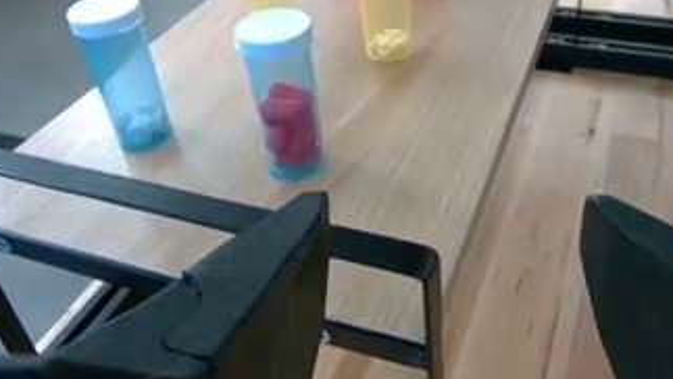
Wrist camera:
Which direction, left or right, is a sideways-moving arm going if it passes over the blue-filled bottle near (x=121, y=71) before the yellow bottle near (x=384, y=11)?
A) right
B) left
A
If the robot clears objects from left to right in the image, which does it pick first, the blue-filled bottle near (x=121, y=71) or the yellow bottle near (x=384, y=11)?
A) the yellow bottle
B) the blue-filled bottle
B
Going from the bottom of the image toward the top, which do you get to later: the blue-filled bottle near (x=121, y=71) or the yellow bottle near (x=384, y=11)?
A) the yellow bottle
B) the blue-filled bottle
A
